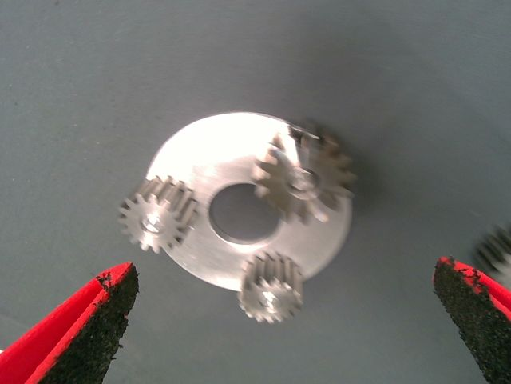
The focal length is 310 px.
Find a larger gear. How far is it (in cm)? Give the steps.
Location: (306, 179)
Opposite edges: (272, 146), (340, 204)
Size in pixels = sqrt((340 - 272)^2 + (204 - 146)^2) = 89 px
True size ≈ 4.7 cm
Distance from the camera = focal length * true size / size in pixels = 310 * 4.7 / 89 = 16.4 cm
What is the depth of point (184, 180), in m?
0.194
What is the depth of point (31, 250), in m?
0.243
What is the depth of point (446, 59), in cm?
16.0
